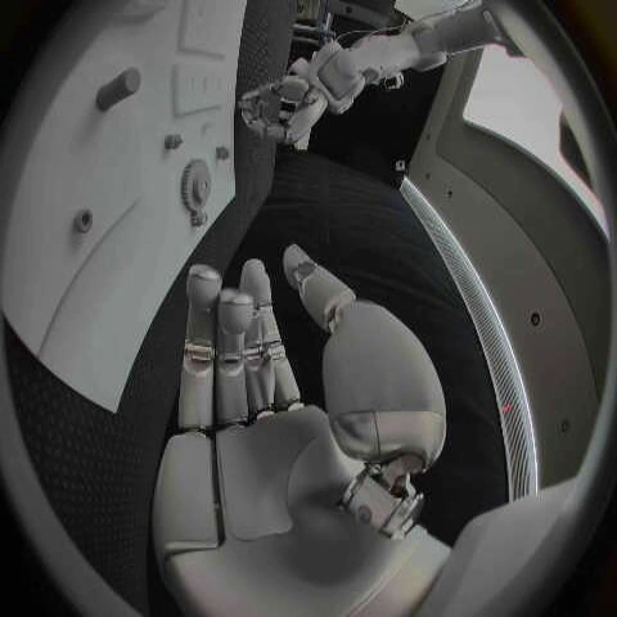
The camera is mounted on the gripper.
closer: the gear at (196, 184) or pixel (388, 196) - the gear at (196, 184)
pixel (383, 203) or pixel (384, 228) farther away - pixel (383, 203)
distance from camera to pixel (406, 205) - 207 cm
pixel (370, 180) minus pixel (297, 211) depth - 84 cm
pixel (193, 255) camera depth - 24 cm
